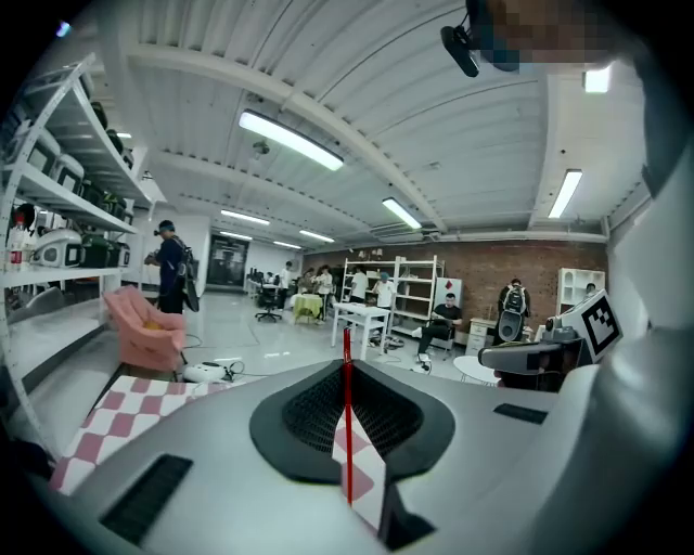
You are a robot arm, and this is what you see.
Question: Which is at a greater distance from the camera, the spot at (232, 199) or the spot at (338, 271)?
Answer: The spot at (338, 271).

Question: Depth reading at the spot at (463, 275)? Write numbers in words.
Answer: Eleven feet.

Question: Given the spot at (362, 211) and the spot at (211, 282), return the one closer to the camera.
Answer: The spot at (362, 211).

Question: Estimate how far from the lens the spot at (400, 151) is. Write numbers in words.
Answer: Six feet.

Question: Give me the depth of the spot at (305, 210). Write numbers in words.
Answer: Thirteen feet.

Question: Could you work out the distance between the spot at (305, 210) and the spot at (338, 271)? Write numbers in words.
Answer: Eight feet.

